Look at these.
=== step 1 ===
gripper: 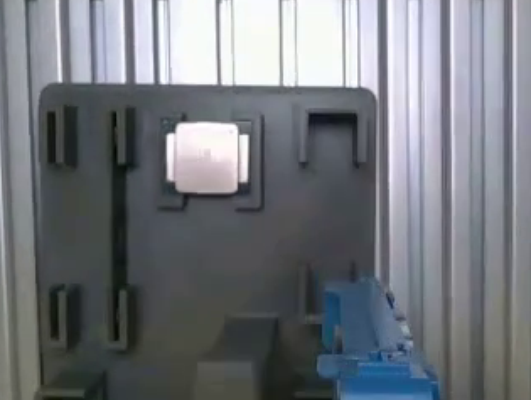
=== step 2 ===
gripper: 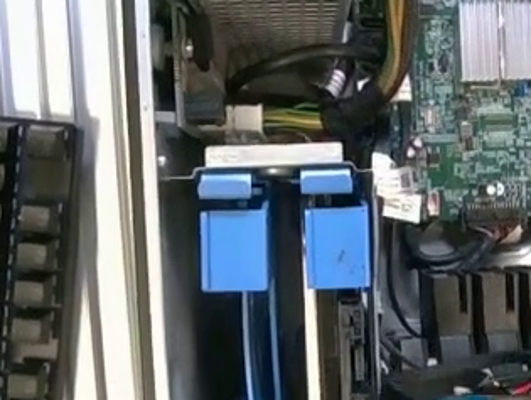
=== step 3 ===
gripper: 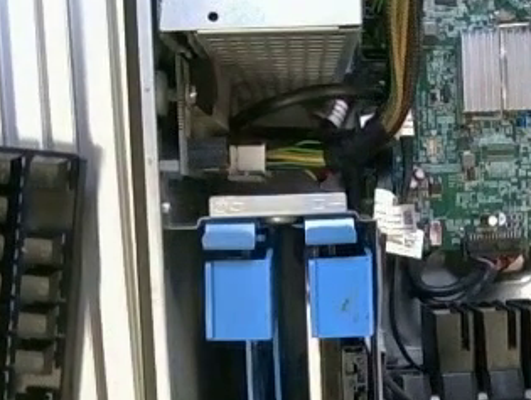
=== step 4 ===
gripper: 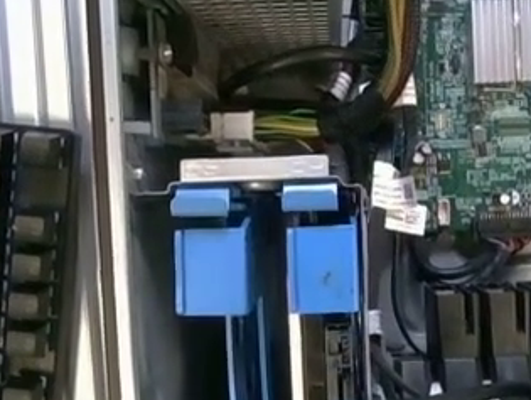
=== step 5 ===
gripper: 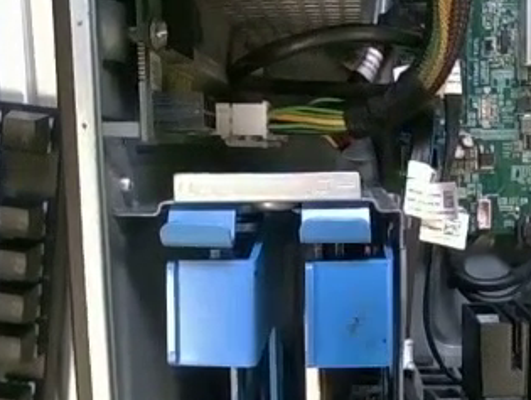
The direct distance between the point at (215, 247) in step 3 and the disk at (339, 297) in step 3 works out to 4.4 centimetres.
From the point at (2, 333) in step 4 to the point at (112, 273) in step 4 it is 19.0 centimetres.
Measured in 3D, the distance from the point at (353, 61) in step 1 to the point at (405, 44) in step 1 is 3.5 centimetres.
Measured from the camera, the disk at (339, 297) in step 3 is 21.7 centimetres away.
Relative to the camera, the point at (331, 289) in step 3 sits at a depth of 21.7 centimetres.
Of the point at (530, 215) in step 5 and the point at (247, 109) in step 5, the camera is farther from the point at (530, 215) in step 5.
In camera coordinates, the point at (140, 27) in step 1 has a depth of 42.1 centimetres.
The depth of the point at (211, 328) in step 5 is 16.3 centimetres.
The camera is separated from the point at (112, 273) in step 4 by 19.1 centimetres.
